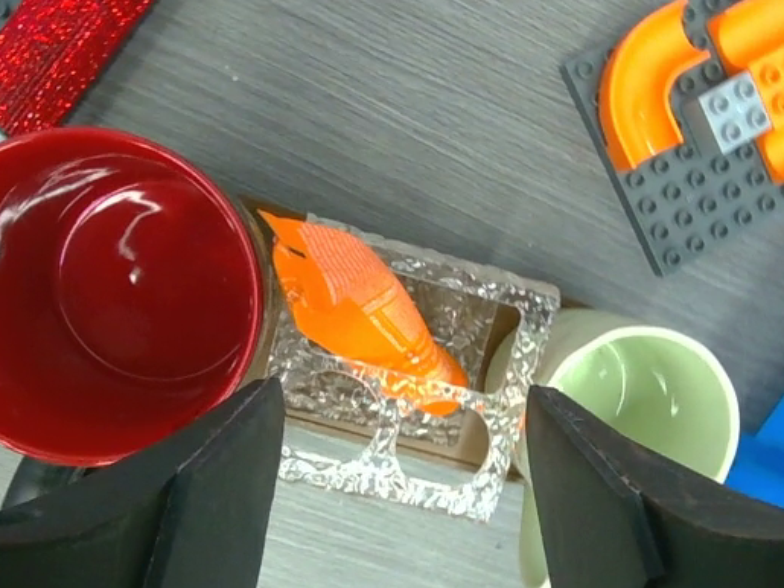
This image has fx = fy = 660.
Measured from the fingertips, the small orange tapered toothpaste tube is 0.071 m away.
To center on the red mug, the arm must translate left.
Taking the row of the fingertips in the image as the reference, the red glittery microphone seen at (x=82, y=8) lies above it.
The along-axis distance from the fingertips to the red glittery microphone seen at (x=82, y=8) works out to 0.204 m.
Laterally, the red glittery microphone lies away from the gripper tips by 0.139 m left.
